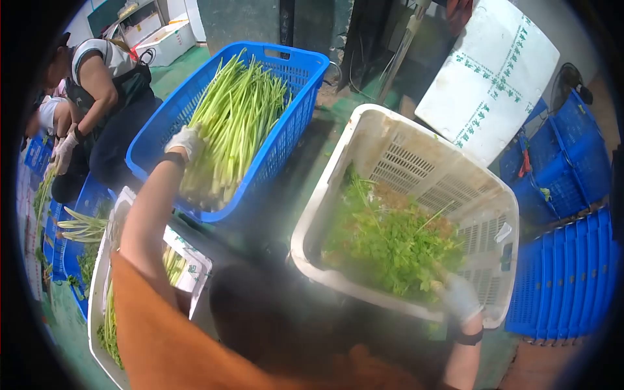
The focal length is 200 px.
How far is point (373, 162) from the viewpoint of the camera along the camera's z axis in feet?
2.321

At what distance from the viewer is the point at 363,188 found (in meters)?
0.795

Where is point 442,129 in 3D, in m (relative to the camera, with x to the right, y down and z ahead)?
(0.470, -0.263, 0.653)

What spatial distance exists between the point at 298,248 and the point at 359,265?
359 mm

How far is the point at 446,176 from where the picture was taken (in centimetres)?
60.8

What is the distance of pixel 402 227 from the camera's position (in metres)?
0.745

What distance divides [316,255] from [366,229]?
20.2 centimetres

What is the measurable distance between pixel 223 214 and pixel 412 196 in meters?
0.702

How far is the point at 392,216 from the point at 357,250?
0.196 metres

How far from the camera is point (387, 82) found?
2.246ft

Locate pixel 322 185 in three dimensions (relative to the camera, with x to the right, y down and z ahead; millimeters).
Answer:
(-2, -21, 404)

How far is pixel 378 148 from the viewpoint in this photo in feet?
2.088

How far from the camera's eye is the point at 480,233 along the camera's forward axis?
0.611m

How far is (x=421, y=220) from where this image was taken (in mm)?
740

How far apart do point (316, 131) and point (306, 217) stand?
0.625 meters

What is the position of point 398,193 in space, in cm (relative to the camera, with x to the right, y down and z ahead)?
(30.4, -1.0, 76.6)

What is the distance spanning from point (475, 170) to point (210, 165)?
0.759 meters

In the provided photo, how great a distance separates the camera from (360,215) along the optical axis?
745mm
